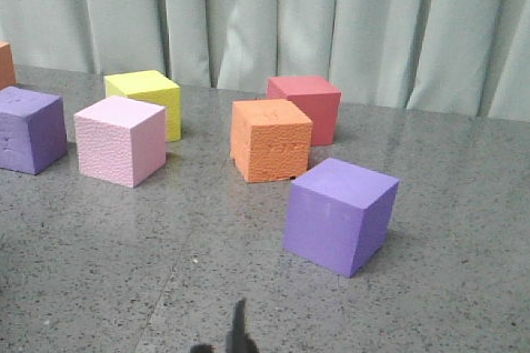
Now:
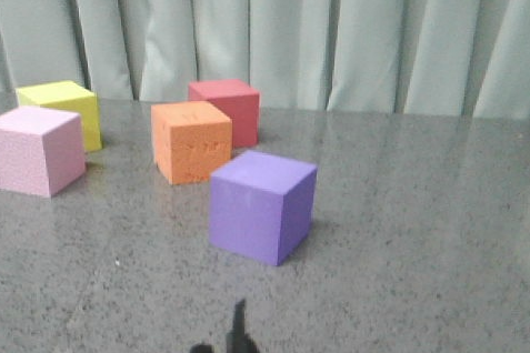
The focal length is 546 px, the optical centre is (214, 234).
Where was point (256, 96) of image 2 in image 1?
[337, 95]
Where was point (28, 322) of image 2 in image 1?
[115, 313]
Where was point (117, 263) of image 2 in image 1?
[195, 261]
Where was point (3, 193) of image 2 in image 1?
[90, 180]
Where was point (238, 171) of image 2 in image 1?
[318, 180]
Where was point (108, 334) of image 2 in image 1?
[187, 333]
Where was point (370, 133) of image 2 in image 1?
[451, 138]
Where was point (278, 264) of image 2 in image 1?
[351, 276]
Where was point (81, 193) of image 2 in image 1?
[161, 185]
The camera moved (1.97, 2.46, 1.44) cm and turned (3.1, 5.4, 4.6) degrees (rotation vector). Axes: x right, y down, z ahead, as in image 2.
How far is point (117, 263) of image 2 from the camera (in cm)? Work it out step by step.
In image 1: (195, 261)
Lens distortion: small
With the camera's turn undone = (195, 261) rotated by (-3.1, -5.4, -4.6) degrees = (146, 295)
Shift in y = 295 - 263 = 32 px
Pixels from centre = 295 - 234 = 61 px
Depth = (focal length * move down - pixels from centre * move ahead) / shift = (546 * 2.46 - 61 * 1.44) / 32 = (1343.16 - 87.84) / 32 = 1255.32 / 32 = 39.2 cm
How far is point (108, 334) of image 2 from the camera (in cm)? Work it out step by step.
In image 1: (187, 333)
Lens distortion: small
With the camera's turn undone = (187, 333) rotated by (-3.1, -5.4, -4.6) degrees = (144, 369)
Shift in x = 144 - 108 = 36 px
Pixels from centre = 144 - 214 = -70 px
Depth = (focal length * move right - pixels from centre * move ahead) / shift = (546 * 1.97 - (-70) * 1.44) / 36 = (1075.62 - (-100.8)) / 36 = 1176.42 / 36 = 32.7 cm
